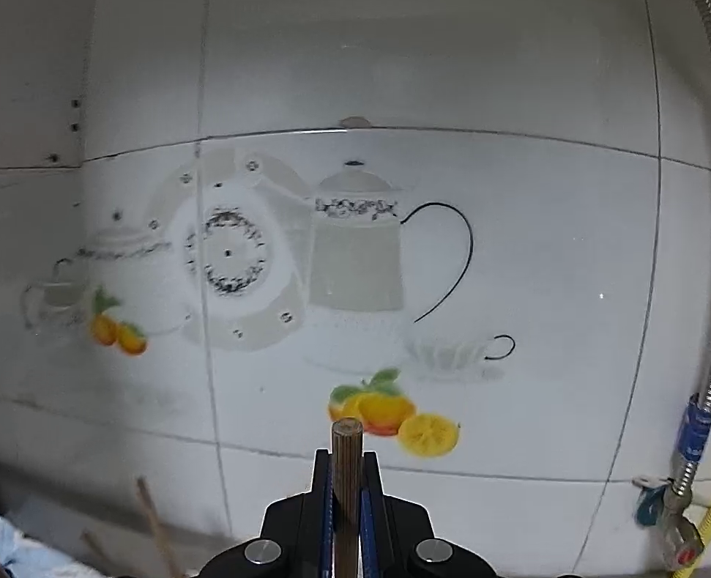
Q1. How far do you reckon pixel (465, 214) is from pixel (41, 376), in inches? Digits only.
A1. 17.4

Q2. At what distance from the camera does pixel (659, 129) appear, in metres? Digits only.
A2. 0.250

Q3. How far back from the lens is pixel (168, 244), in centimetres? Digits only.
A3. 33.2

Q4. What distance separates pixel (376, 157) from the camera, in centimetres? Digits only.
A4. 29.3

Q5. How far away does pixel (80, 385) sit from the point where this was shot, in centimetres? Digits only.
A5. 37.9

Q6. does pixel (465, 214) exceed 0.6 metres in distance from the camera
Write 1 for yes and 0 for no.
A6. 0

